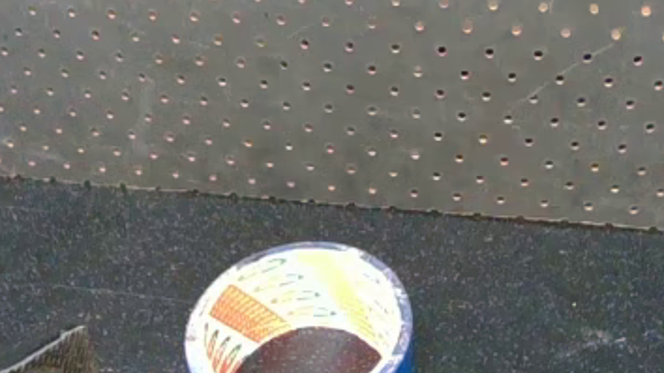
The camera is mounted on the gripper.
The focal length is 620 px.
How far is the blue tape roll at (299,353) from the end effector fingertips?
20.6 centimetres
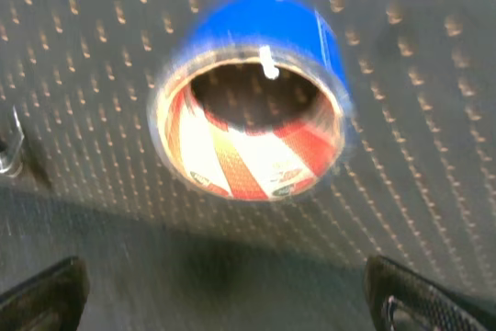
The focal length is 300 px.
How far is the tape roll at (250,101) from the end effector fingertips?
9.6 centimetres
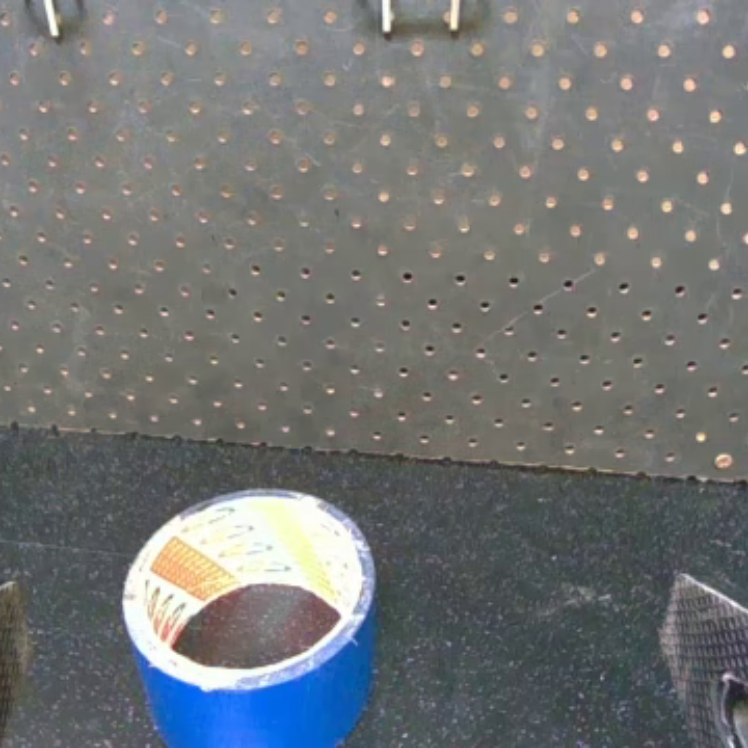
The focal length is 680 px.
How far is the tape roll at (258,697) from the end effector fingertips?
12.5 centimetres
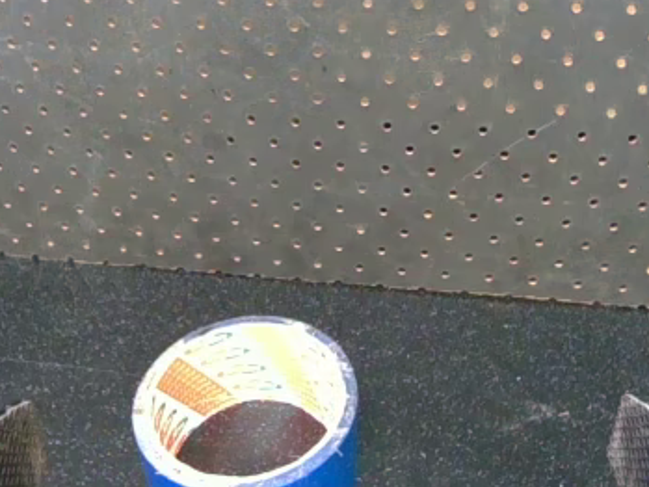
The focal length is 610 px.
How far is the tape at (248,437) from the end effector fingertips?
20.2 centimetres
